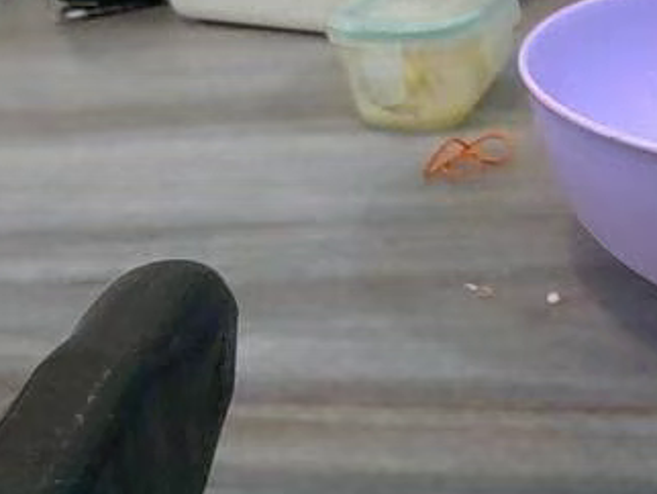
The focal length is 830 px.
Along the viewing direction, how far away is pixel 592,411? 18.1 centimetres
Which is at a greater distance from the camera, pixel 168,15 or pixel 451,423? Pixel 168,15
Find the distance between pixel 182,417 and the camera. 8.5 centimetres
